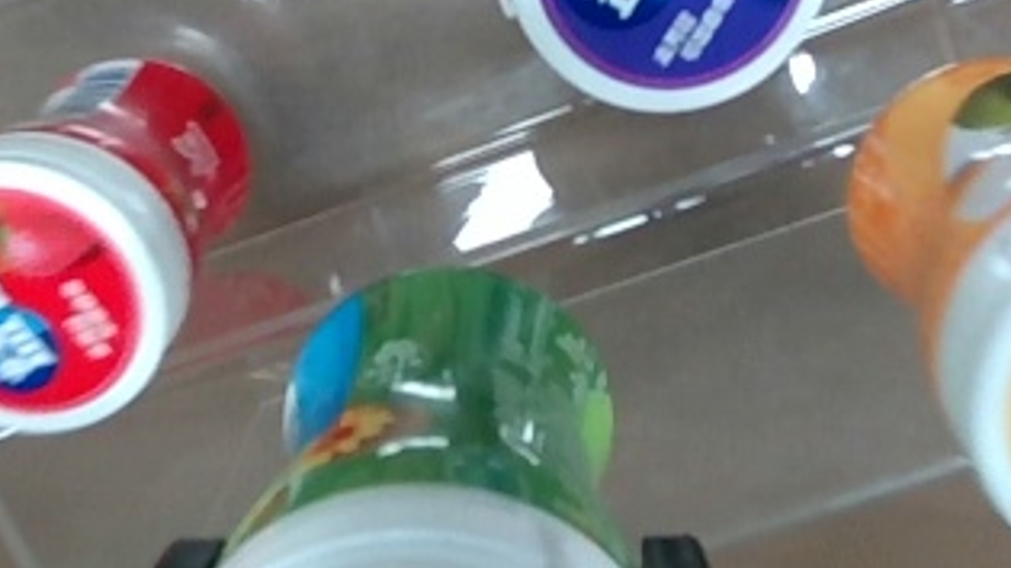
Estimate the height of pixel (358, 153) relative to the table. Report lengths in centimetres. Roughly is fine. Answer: ~2 cm
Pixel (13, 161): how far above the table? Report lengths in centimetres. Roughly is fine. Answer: ~16 cm
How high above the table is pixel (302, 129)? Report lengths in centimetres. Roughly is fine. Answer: ~2 cm
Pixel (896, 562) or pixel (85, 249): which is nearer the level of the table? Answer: pixel (896, 562)
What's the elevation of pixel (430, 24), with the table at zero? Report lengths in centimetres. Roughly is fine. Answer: ~2 cm
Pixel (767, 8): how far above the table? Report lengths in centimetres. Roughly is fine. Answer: ~17 cm
